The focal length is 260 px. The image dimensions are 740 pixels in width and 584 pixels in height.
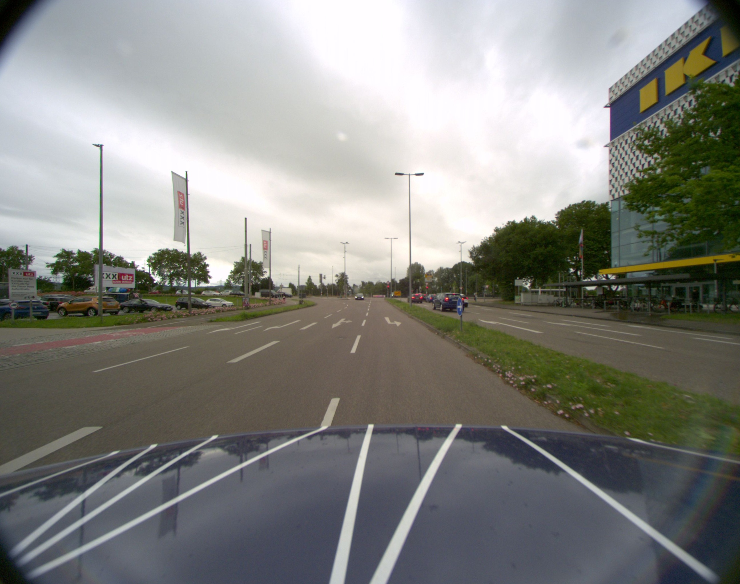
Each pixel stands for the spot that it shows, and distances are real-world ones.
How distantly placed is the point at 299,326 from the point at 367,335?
575cm

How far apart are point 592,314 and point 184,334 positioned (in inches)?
1105

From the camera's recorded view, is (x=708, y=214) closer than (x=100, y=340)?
No

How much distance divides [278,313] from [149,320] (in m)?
9.48

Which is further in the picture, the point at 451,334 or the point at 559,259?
the point at 559,259

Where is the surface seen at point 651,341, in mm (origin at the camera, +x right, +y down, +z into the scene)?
(9666, 1592, 8956)

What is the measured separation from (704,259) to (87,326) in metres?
53.4

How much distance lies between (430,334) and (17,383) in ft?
35.8

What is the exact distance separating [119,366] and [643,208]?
88.2 feet

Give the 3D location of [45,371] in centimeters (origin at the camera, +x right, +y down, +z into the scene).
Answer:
(-838, 196, 668)

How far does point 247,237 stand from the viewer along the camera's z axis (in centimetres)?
2784

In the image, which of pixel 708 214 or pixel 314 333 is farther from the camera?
pixel 708 214

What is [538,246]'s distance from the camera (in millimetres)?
31691

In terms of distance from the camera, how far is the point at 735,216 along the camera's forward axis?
12.3 m

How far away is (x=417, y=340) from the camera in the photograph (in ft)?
29.3

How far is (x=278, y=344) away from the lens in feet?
30.7

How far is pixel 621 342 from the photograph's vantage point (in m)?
8.63

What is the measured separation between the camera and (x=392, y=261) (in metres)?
50.9

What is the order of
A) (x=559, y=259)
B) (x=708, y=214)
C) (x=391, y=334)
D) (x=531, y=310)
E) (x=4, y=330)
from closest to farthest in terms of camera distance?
(x=391, y=334) → (x=708, y=214) → (x=4, y=330) → (x=531, y=310) → (x=559, y=259)

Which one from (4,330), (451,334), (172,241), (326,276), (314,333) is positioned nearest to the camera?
(451,334)

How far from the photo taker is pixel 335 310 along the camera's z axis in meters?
27.6

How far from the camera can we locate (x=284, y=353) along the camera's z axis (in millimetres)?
7786

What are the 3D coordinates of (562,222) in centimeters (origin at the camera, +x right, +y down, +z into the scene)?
(3964, -1510, 5394)
